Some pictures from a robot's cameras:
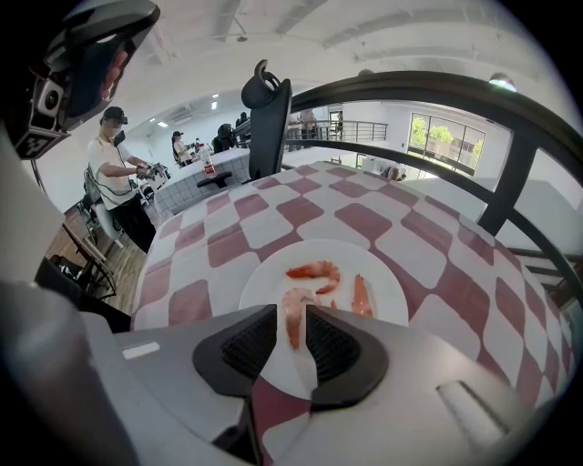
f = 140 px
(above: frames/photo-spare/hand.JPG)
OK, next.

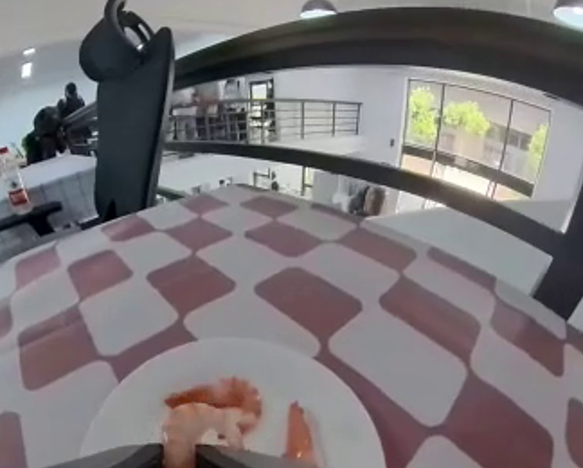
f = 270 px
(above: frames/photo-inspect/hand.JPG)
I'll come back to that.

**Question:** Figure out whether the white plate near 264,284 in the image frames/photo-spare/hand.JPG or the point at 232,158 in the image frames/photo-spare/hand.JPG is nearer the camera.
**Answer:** The white plate near 264,284 in the image frames/photo-spare/hand.JPG is closest.

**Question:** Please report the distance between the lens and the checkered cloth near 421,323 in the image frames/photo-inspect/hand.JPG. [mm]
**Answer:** 223 millimeters.

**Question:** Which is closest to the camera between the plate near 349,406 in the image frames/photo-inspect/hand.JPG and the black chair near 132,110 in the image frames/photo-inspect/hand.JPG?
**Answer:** The plate is nearer.

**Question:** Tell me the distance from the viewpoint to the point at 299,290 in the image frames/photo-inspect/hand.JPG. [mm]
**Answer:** Approximately 245 millimeters.

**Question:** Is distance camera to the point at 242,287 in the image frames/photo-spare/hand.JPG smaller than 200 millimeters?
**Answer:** yes

